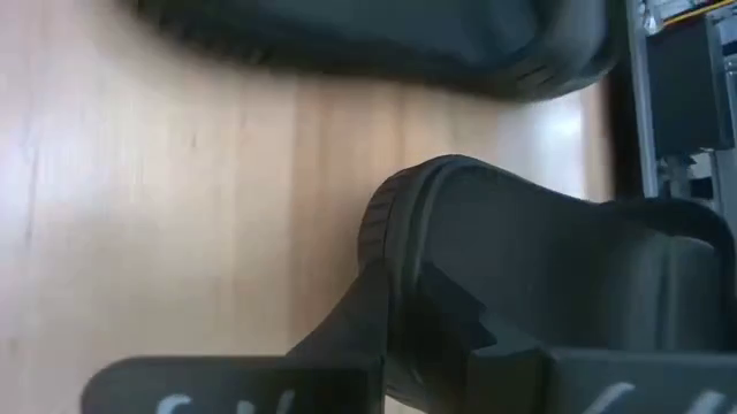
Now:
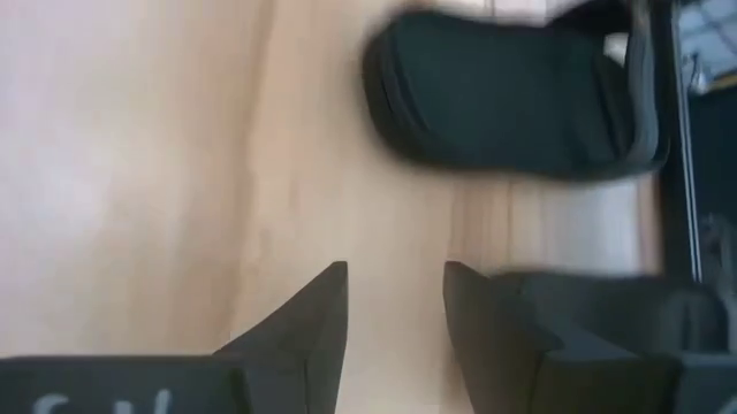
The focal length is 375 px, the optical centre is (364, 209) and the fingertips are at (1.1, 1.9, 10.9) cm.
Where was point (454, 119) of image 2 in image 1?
out of view
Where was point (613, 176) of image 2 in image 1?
[545, 87]
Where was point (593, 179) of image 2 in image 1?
[524, 98]
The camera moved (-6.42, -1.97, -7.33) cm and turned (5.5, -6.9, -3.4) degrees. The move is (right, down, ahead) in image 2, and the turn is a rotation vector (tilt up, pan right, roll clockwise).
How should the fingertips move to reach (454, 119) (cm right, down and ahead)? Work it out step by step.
Same point in image 1: out of view, so can't triangulate
Estimated depth ≈ 18.5 cm
Right of the camera = (x - centre x) * depth / focal length = (454 - 364) * 18.5 / 375 = 4.4 cm
Down from the camera = (y - centre y) * depth / focal length = (119 - 209) * 18.5 / 375 = -4.4 cm
Offset = (right, down, depth) - fingertips = (4.4, -4.4, 18.5) - (1.1, 1.9, 10.9) = (3.3, -6.3, 7.6) cm
Is that point where the fingertips would close? no
